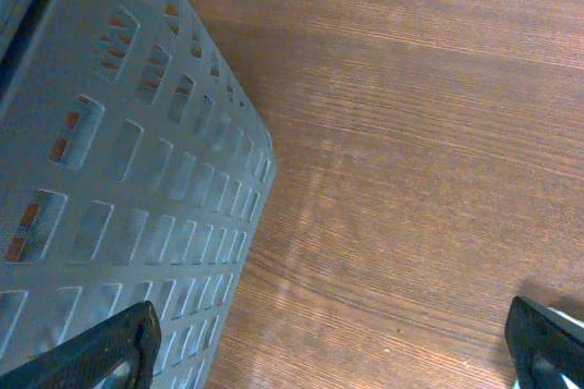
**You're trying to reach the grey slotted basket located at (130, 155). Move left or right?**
left

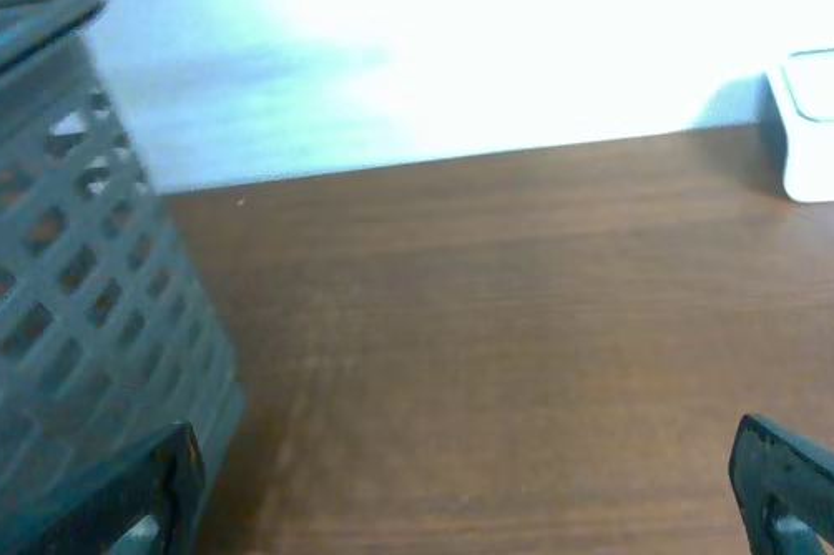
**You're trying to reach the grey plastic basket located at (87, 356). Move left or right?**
left

